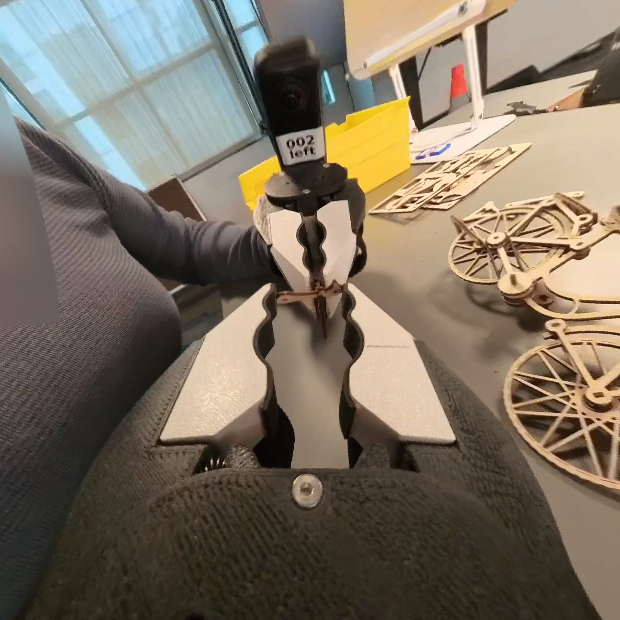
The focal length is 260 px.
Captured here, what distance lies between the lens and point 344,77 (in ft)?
7.769

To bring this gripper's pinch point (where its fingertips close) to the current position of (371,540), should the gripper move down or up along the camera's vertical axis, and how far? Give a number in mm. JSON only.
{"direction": "down", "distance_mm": 52}

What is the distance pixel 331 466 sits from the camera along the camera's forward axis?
15.2 centimetres

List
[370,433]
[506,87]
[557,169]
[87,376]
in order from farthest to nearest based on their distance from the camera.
[506,87], [557,169], [87,376], [370,433]

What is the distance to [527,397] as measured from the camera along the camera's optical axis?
13.7cm

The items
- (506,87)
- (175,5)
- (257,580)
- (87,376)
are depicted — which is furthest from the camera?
(175,5)

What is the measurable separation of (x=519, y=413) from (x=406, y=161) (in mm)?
460

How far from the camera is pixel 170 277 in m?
0.411

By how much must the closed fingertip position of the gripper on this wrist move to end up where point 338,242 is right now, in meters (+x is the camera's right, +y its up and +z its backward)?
(0.020, 0.033, -0.025)

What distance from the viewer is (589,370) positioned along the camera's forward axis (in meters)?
0.131

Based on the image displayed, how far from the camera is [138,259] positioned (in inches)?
14.16

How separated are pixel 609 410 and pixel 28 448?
0.280 m

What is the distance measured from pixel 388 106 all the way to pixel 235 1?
2.634m

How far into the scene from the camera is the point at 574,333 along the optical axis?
0.134 m

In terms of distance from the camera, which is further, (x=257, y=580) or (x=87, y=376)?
(x=87, y=376)

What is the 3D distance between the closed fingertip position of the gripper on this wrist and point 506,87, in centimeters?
209.1

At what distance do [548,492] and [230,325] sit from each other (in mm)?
150

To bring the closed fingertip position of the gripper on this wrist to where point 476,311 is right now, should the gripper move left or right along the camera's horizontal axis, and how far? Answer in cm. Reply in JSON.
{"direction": "right", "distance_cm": 12.2}

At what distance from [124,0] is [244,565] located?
10.267 ft

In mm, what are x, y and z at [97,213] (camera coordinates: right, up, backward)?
(-218, 99, -266)

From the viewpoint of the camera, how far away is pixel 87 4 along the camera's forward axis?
70.54 inches

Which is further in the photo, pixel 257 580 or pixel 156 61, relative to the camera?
pixel 156 61

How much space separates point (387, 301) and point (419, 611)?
0.212m

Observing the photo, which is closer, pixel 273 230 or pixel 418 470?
pixel 418 470

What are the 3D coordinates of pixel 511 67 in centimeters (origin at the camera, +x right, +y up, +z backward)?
(213.0, 256.3, -274.8)

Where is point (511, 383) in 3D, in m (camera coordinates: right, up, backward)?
(0.112, -0.041, -0.144)

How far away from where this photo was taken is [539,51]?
2.762 meters
